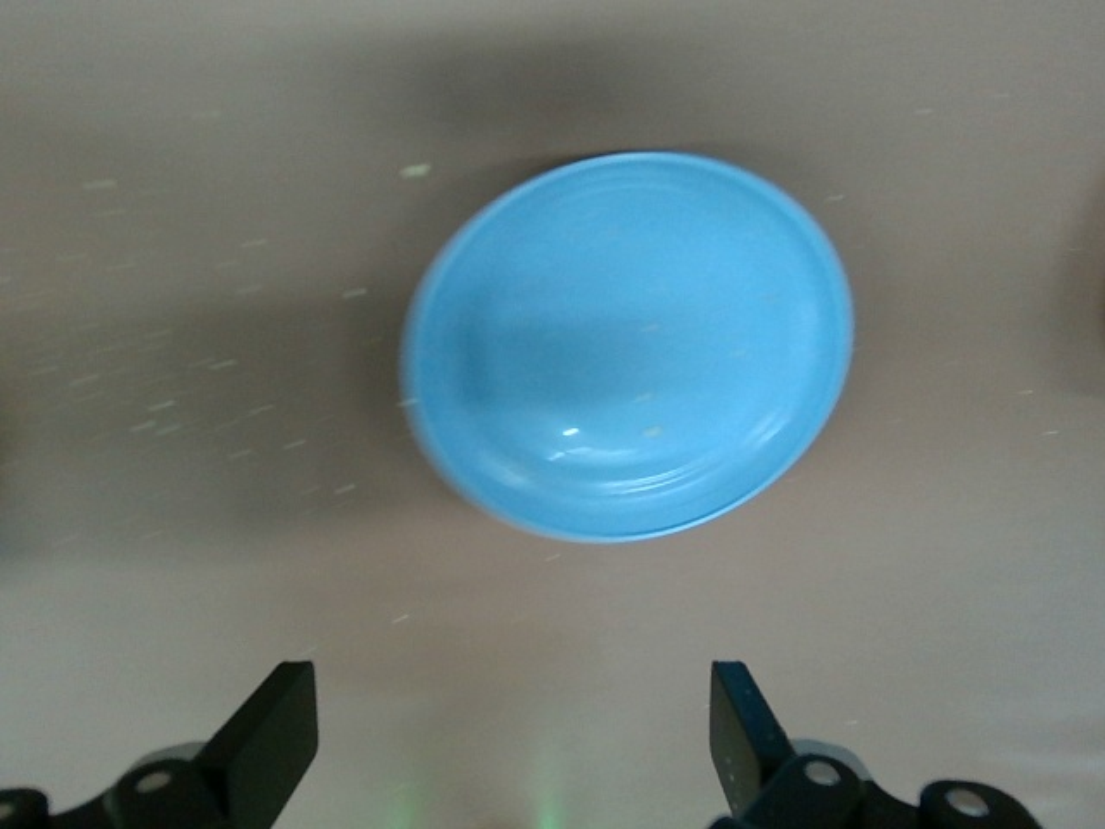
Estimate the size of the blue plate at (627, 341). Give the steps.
Real size: about 20.2 cm
Opposite edges: (405, 388), (850, 305)
Size in the image = sqrt((850 - 405)^2 + (388 - 305)^2) = 453 px
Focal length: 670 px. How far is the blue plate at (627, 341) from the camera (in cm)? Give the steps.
Depth = focal length * real size / size in the image = 670 * 20.2 / 453 = 29.9 cm
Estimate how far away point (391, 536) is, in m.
0.383
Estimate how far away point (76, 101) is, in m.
0.250
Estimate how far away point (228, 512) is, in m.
0.364
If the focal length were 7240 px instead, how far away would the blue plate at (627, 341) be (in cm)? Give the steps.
Depth = focal length * real size / size in the image = 7240 * 20.2 / 453 = 322.8 cm
